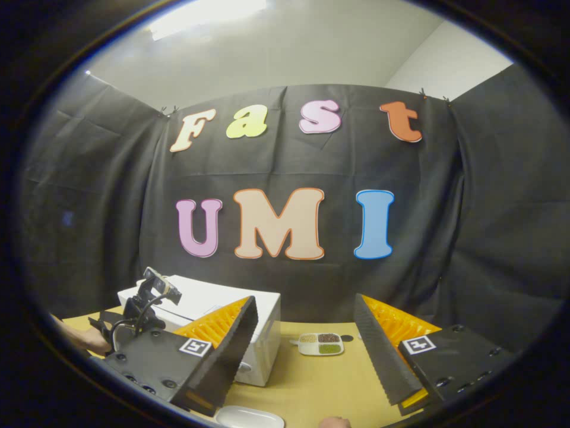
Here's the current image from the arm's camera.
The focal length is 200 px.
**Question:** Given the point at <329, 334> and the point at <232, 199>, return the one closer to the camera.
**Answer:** the point at <329, 334>

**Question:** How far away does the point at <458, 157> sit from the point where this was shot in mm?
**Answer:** approximately 594 mm

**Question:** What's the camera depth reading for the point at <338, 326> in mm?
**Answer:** approximately 662 mm

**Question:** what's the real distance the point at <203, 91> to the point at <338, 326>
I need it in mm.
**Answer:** approximately 1967 mm

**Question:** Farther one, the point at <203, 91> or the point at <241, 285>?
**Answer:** the point at <203, 91>

